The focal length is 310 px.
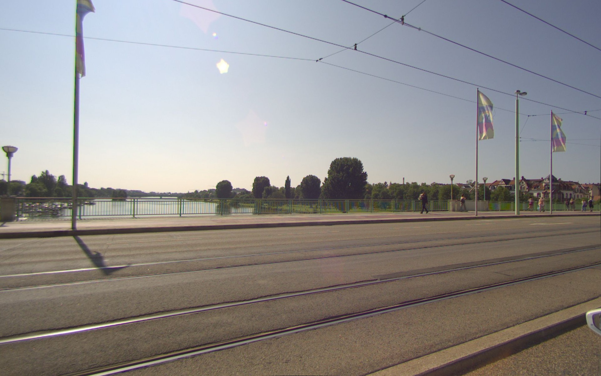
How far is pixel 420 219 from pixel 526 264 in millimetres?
13884

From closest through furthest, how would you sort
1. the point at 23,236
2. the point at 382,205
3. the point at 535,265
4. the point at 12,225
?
the point at 535,265
the point at 23,236
the point at 12,225
the point at 382,205

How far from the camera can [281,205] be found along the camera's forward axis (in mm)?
21925

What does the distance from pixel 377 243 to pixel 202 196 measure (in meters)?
13.5

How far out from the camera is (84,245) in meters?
8.56

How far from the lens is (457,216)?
2308 cm

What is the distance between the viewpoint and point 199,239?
395 inches

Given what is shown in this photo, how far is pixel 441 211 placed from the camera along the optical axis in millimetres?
26065

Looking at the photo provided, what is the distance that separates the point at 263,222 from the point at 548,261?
11.6 metres

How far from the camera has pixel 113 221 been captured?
1402 centimetres

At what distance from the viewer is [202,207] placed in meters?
19.3

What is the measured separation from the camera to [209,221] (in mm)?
15172

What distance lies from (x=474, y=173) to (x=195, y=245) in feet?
77.3

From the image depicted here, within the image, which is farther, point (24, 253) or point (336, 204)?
point (336, 204)

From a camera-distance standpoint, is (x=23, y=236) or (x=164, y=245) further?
(x=23, y=236)

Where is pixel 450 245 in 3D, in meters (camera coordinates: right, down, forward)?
(4.16, 1.48, 8.66)

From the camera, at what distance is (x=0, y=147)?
1483 centimetres

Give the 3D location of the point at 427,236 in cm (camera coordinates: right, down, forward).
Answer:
(421, 149, 1044)

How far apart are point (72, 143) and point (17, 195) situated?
5836mm

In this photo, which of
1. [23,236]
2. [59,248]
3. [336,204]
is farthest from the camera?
[336,204]

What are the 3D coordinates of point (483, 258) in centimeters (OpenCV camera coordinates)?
(403, 147, 688)

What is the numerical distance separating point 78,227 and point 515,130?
108ft

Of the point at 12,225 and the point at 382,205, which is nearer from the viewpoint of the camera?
the point at 12,225
